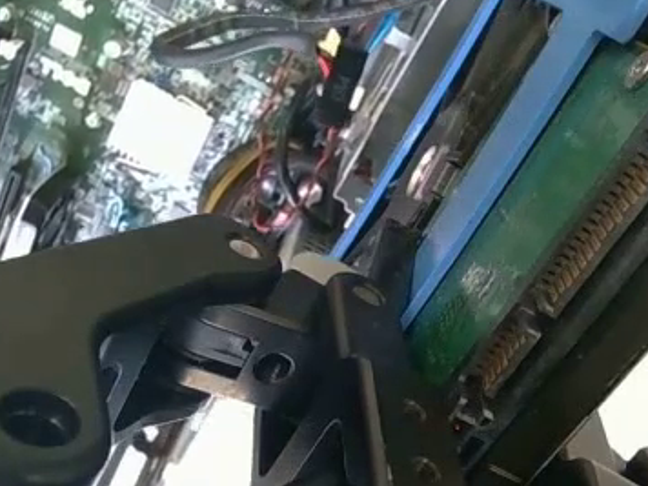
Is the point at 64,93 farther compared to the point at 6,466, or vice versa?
the point at 64,93

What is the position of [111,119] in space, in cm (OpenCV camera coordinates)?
(-11.3, -6.6, 41.5)

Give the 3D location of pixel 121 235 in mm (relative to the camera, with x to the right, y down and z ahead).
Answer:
(-27, -1, 102)

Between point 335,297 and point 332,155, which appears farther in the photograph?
point 332,155

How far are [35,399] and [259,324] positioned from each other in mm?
37

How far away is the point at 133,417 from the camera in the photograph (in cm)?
10.3

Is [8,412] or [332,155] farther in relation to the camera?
[332,155]

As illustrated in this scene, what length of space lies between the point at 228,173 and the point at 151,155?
8.1cm

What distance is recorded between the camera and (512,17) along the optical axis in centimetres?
15.9

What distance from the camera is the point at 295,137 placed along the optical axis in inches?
14.14

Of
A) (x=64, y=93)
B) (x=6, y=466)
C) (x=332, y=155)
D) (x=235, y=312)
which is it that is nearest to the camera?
(x=6, y=466)

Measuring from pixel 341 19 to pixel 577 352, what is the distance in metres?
0.19

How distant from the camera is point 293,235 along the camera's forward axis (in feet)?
1.21

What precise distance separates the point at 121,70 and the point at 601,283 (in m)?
0.35

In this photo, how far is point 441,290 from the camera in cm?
12.3

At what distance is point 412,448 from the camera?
3.23 inches

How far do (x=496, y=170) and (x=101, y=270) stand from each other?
0.06 m

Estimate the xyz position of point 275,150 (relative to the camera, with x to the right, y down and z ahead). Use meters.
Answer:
(-0.022, -0.043, 0.354)

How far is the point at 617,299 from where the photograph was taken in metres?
0.09

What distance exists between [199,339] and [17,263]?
2.7cm

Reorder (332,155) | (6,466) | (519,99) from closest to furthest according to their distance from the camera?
(6,466)
(519,99)
(332,155)

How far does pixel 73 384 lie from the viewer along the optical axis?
0.246ft

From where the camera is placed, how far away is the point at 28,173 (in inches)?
16.97
